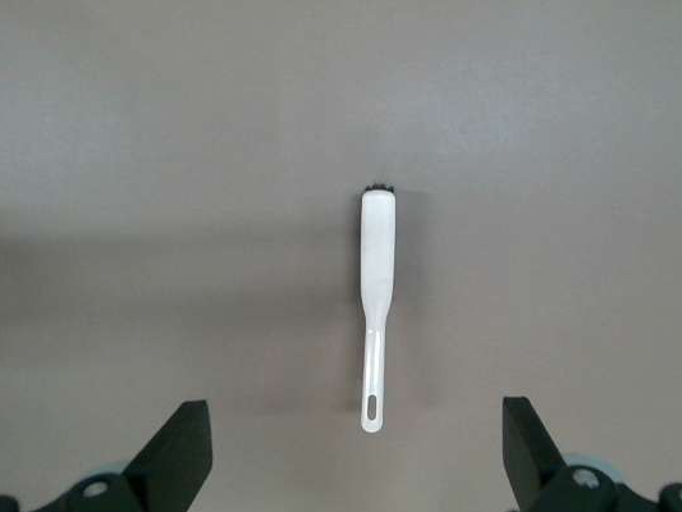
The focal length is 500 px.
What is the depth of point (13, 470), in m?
0.661
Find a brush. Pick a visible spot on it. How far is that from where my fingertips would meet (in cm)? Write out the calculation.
Where the fingertips would meet: pixel (356, 406), depth ≈ 16.4 cm
Brush: pixel (378, 263), depth ≈ 57.0 cm
Ahead = object depth - fingertip depth = 57.0 - 16.4 = 40.6 cm
Right of the fingertips ≈ -0.2 cm
Down from the fingertips ≈ -1.7 cm
Total distance = √(ahead² + right² + down²) = √(40.6² + (-0.2)² + (-1.7)²) = 40.6 cm
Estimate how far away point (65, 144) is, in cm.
60.3
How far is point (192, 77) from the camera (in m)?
0.591
